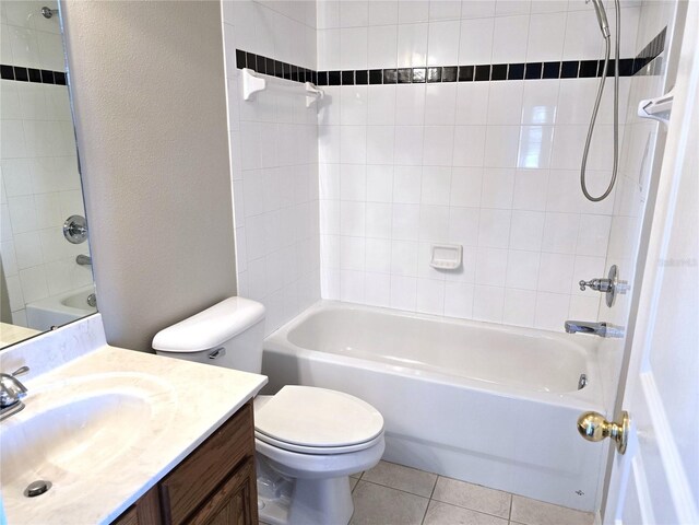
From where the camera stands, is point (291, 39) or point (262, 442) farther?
point (291, 39)

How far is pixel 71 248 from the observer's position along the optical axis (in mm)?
1345

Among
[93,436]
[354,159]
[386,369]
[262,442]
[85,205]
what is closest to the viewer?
[93,436]

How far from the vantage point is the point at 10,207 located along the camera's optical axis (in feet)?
3.87

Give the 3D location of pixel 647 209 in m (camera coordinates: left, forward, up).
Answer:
(-0.79, 1.29, 0.14)

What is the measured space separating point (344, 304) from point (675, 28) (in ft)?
6.82

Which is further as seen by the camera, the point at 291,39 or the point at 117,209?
the point at 291,39

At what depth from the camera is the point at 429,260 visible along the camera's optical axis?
270 centimetres

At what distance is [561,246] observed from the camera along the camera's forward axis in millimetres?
2416

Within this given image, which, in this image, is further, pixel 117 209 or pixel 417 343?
pixel 417 343

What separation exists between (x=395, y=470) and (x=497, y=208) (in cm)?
136

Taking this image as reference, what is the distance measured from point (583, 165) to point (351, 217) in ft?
4.04

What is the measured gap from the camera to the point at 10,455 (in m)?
1.01

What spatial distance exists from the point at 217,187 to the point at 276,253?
1.88ft

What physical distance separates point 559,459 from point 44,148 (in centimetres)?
205

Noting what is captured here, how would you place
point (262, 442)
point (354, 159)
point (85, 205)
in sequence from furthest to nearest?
point (354, 159)
point (262, 442)
point (85, 205)

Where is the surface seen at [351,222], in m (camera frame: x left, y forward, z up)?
(-0.01, 2.81, 0.23)

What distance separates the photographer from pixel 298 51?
2463 millimetres

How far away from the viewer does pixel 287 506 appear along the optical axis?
6.11 ft

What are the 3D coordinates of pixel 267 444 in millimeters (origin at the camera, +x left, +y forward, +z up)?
(276, 1634, -610)

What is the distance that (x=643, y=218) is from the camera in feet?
4.29

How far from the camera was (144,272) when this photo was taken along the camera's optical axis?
1.59m

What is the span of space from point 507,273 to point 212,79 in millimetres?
1697
